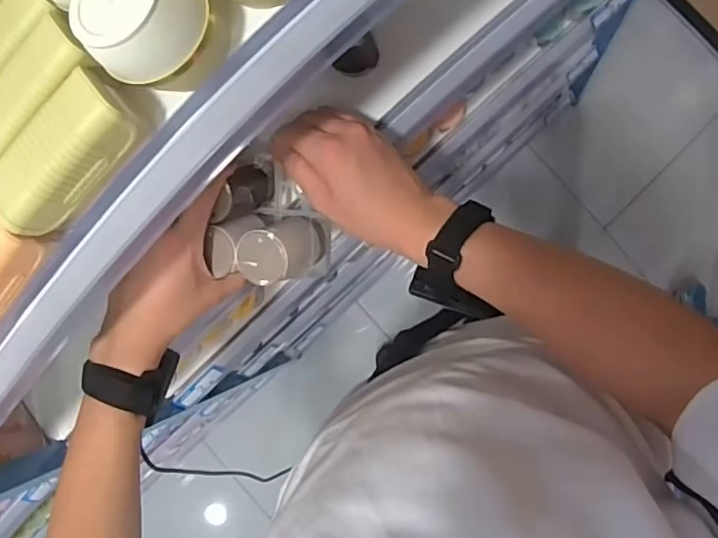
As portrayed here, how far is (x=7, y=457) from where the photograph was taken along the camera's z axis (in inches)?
22.58

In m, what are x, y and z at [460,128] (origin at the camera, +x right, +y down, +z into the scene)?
(0.148, -0.206, 0.852)

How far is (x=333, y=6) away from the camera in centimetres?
29.7

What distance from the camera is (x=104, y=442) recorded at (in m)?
0.407

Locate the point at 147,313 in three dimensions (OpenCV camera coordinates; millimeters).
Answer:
(-164, 33, 446)

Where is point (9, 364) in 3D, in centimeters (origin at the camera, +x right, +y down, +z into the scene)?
(-22.6, 5.9, 33.9)

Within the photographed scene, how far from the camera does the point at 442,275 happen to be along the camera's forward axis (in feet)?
1.495

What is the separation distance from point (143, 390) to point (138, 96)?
0.235 m

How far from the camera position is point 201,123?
1.006 feet

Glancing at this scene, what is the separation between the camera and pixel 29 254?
11.04 inches

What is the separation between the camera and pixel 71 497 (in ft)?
1.276

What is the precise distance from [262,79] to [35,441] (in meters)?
0.553

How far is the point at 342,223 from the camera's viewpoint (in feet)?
1.525

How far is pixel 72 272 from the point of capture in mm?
324
